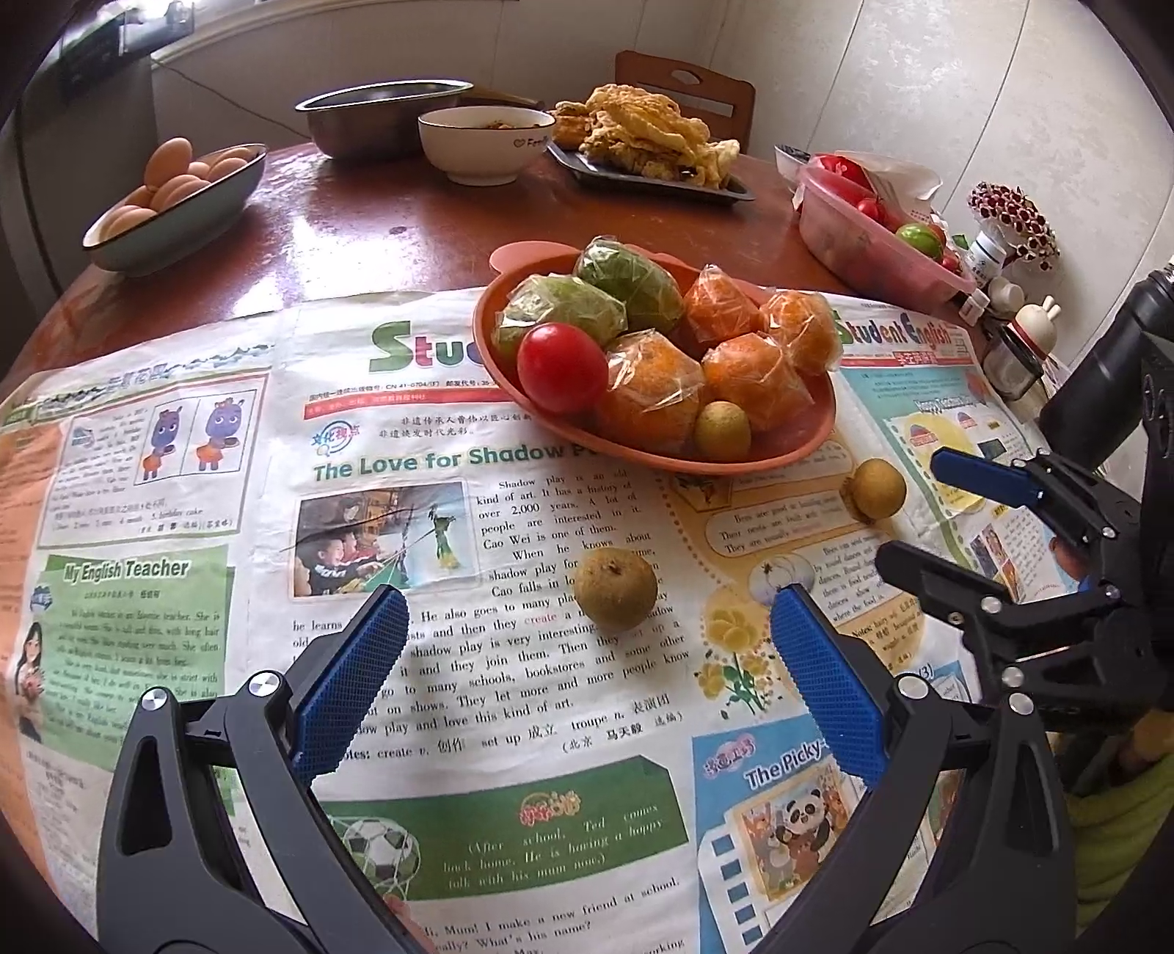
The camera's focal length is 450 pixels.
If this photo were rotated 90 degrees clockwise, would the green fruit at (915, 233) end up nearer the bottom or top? bottom
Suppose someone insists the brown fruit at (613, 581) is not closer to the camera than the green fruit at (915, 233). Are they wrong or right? wrong
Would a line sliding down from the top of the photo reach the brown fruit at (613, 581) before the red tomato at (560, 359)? no
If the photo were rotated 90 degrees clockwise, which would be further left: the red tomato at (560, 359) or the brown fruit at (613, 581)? the brown fruit
